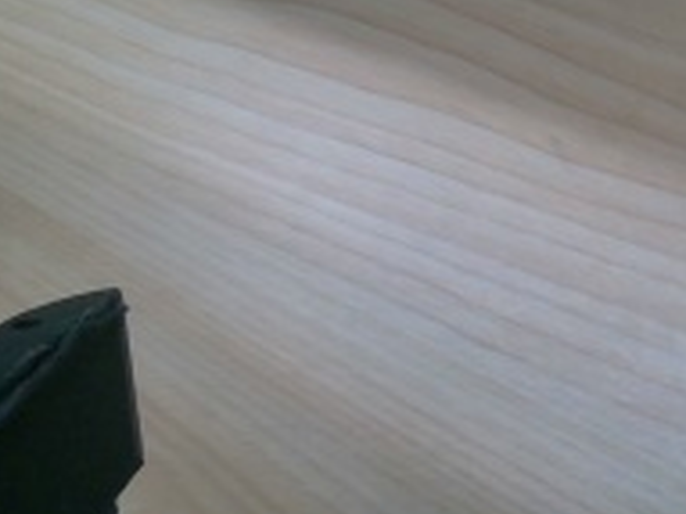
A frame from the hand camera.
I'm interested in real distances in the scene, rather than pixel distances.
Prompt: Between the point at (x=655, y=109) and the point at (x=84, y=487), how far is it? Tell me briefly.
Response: Roughly 13.4 cm.

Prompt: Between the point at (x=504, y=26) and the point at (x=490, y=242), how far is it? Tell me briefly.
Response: Roughly 6.0 cm.

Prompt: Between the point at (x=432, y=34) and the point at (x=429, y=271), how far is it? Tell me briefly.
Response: Roughly 6.4 cm.

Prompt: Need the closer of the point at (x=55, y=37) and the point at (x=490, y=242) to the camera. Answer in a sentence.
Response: The nearer one is the point at (x=490, y=242).

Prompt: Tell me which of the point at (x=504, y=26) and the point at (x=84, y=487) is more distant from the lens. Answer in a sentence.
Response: The more distant is the point at (x=504, y=26).

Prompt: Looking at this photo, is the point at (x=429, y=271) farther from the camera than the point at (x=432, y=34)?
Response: nope

